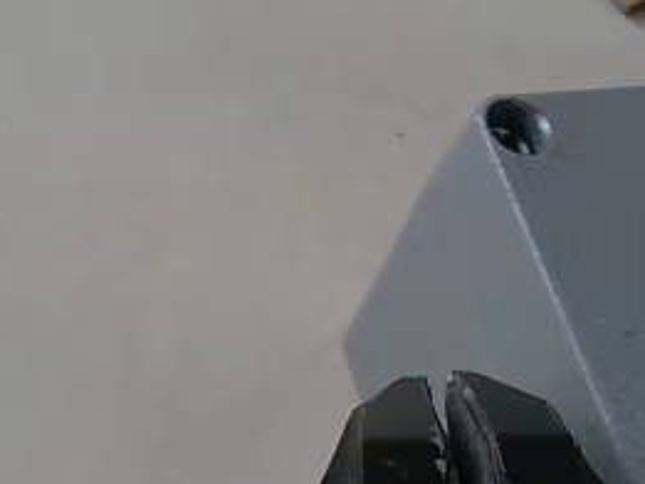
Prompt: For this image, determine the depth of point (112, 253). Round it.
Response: ~15 centimetres

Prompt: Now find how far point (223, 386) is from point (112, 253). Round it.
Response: ~3 centimetres

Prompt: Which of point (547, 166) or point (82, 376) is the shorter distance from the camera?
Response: Point (547, 166)

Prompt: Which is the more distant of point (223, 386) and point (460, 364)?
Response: Point (223, 386)

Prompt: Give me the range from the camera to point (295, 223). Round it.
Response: ~16 centimetres

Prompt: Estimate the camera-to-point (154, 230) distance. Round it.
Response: ~15 centimetres

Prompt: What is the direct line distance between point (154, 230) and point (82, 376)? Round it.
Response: ~3 centimetres

